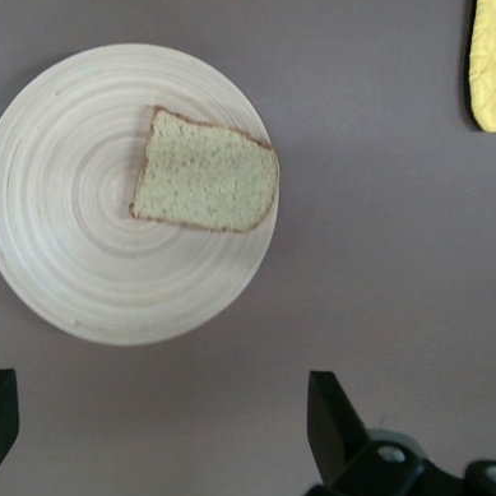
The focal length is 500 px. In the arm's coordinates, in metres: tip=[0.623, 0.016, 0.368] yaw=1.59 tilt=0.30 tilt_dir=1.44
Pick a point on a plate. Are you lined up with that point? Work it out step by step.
Plate: at (109, 277)
Spot straight below the gripper: (79, 230)
Gap right in the image: about 0.029 m
Gap up in the image: about -0.053 m
Image right, in the arm's axes = (cos(yaw), sin(yaw)) = (cos(1.59), sin(1.59)) = (-0.019, 1.000)
Image up, in the arm's axes = (-sin(yaw), cos(yaw)) = (-1.000, -0.019)
Move = gap right * image right + gap up * image up = 0.029 * (-0.019, 1.000) + (-0.053) * (-1.000, -0.019) = (0.052, 0.030) m
Goal = tip + move = (0.623, 0.016) + (0.052, 0.030) = (0.675, 0.046) m
Distance to move = sqrt(0.052^2 + 0.030^2) = 0.060 m
Lined up (within 0.02 m)? 0.060 >= 0.02, so no
